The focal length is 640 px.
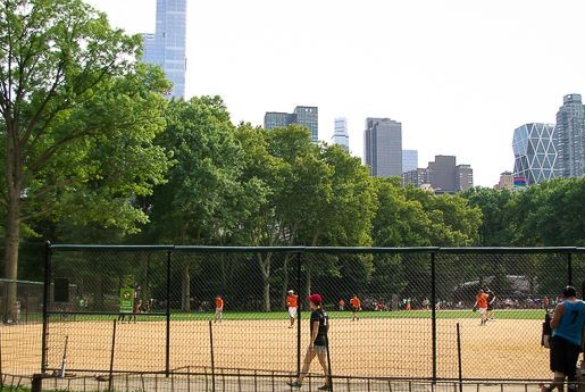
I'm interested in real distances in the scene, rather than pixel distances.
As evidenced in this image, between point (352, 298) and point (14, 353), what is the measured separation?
8697 millimetres

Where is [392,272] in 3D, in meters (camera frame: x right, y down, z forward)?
(2.00, 1.53, 12.85)

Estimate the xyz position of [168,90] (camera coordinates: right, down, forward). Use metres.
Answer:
(-7.58, -6.45, 39.31)

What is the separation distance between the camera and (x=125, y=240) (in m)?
48.1

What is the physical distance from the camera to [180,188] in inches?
1841

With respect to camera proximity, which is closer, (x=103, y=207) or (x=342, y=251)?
(x=342, y=251)

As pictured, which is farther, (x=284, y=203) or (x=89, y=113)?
(x=284, y=203)

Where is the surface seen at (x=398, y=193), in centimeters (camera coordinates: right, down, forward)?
(1232, -24, 7547)

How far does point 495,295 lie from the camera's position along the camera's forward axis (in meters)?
12.8

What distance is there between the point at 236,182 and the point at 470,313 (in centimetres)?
3708

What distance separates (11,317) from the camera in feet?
79.0

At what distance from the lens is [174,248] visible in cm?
1181

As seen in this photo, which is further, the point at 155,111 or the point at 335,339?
the point at 155,111

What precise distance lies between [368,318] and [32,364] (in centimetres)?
744

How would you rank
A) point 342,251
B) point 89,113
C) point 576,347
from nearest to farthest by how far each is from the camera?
point 576,347
point 342,251
point 89,113

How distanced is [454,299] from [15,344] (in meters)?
12.0

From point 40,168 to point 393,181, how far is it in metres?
49.9

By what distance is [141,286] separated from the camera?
13.4 meters

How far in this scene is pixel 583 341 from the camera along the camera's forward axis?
32.6 ft

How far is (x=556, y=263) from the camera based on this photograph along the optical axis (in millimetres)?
12781

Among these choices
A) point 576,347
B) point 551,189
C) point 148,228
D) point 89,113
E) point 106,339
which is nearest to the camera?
point 576,347

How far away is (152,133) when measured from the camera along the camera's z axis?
36.7 m

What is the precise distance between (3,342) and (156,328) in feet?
24.2
